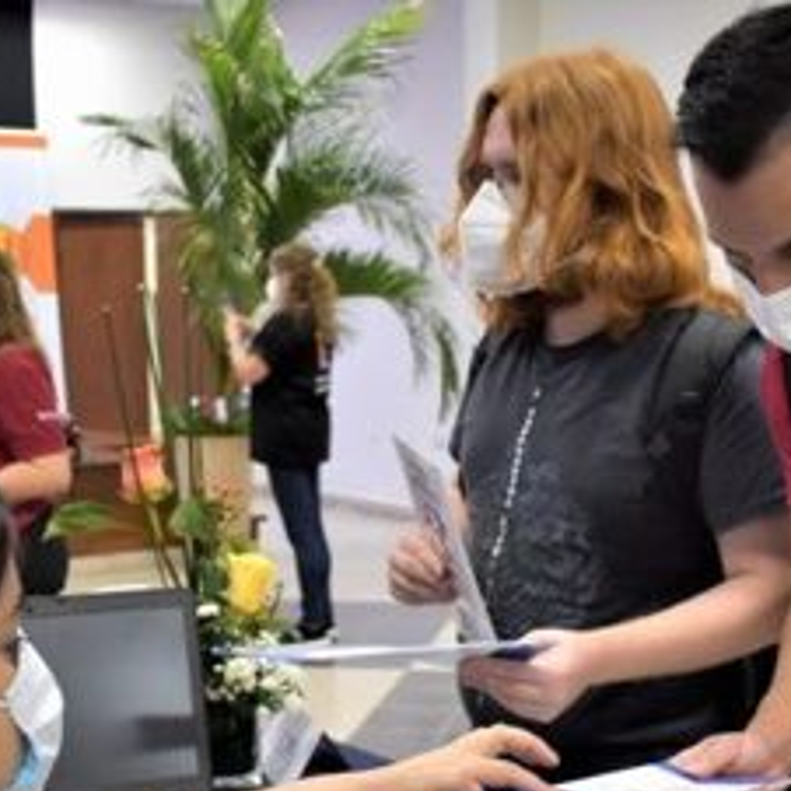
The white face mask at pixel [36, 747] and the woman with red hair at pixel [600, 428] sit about three feet from each other.
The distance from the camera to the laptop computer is nine feet.
